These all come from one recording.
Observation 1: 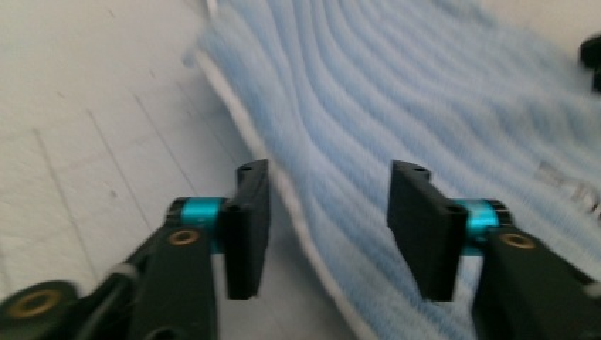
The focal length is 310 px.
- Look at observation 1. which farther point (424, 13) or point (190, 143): Point (424, 13).
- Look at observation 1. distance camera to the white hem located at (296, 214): 97 millimetres.
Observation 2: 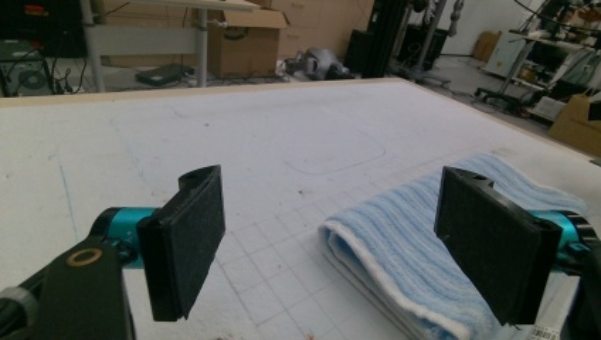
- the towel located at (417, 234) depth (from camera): 250 millimetres.
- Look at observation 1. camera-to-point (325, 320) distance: 100 millimetres.
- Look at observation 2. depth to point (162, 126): 340 millimetres.
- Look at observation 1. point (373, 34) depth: 194 millimetres.
